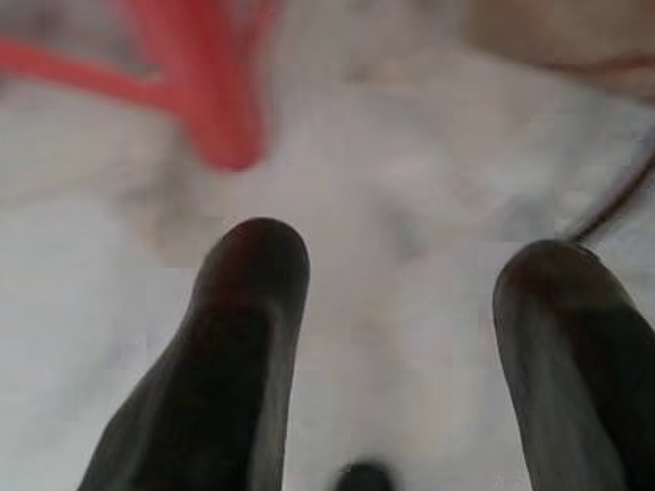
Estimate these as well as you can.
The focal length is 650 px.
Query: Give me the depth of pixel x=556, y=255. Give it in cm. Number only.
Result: 9.5
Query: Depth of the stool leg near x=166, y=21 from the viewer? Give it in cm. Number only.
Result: 42.2
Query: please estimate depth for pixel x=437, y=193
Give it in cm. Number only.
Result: 68.3
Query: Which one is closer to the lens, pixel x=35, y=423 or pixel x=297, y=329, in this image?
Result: pixel x=297, y=329
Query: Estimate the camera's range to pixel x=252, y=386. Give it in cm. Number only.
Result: 6.4
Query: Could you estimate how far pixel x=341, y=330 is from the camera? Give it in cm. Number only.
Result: 64.1
